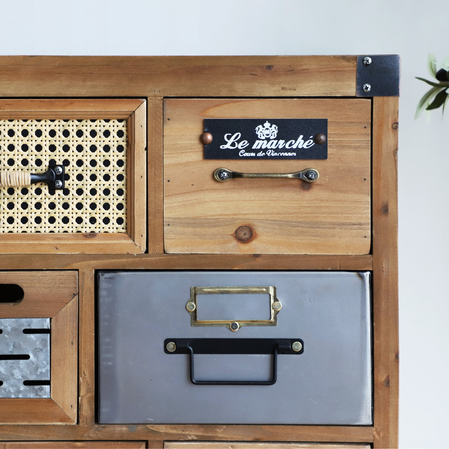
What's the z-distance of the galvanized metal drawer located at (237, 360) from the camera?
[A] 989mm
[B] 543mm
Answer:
[B] 543mm
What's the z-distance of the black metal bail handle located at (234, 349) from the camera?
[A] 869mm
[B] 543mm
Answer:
[B] 543mm
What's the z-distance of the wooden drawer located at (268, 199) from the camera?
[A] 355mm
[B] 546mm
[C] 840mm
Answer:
[B] 546mm
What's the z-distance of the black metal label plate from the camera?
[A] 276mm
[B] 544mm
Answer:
[B] 544mm
